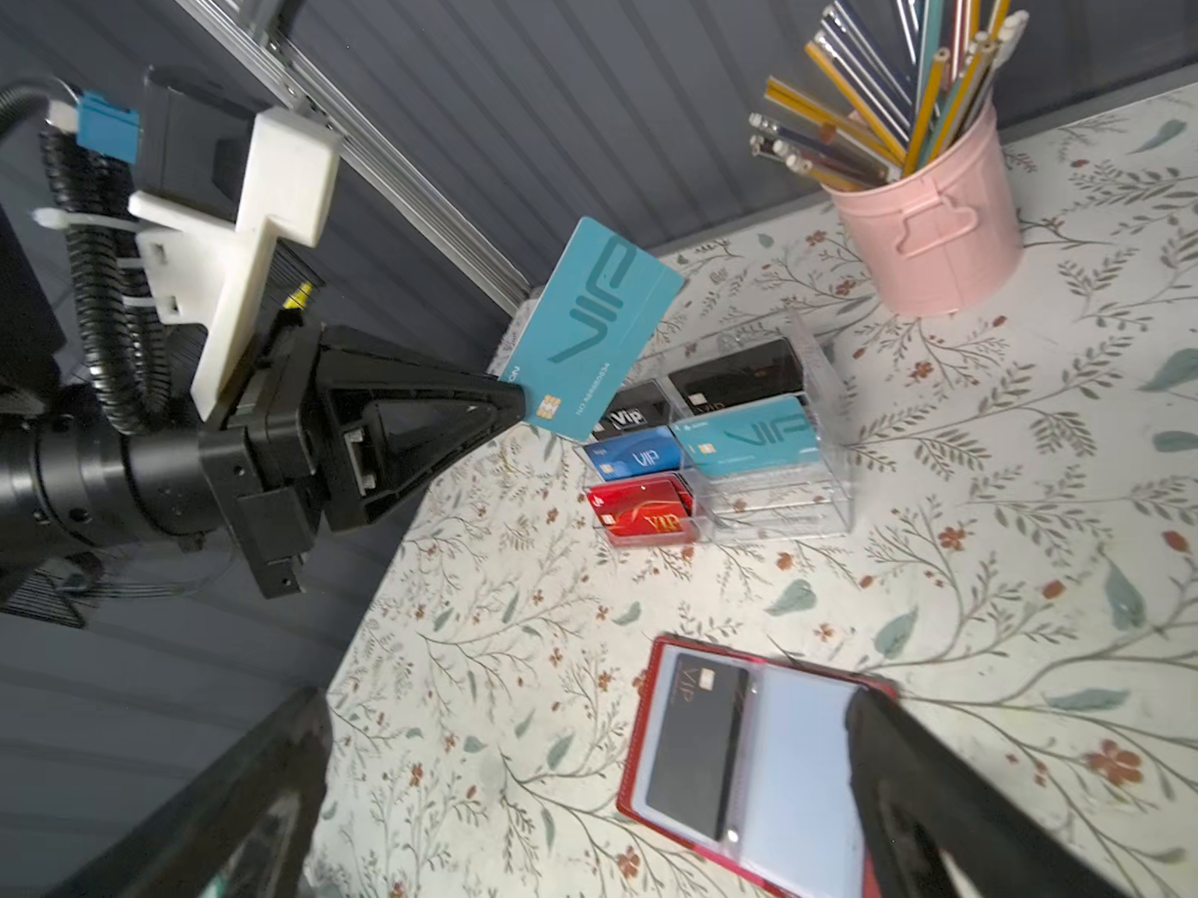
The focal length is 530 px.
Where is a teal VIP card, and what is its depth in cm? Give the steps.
Position in the image: (611, 289)
Opposite edges: (528, 422), (635, 246)
Size in pixels = √((635 - 528)² + (422 - 246)²) = 206 px
Actual size ≈ 8.4 cm
Depth = focal length × actual size / size in pixels = 530 × 8.4 / 206 = 21.6 cm
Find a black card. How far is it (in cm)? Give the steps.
Position in the image: (689, 779)
Opposite edges: (659, 738), (735, 754)
Size in pixels = √((735 - 659)² + (754 - 738)²) = 78 px
Actual size ≈ 5.0 cm
Depth = focal length × actual size / size in pixels = 530 × 5.0 / 78 = 34.0 cm
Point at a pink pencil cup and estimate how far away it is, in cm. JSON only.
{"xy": [932, 228], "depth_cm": 31.3}
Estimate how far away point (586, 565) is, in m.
0.472
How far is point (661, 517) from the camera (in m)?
0.408
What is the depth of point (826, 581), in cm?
32.7
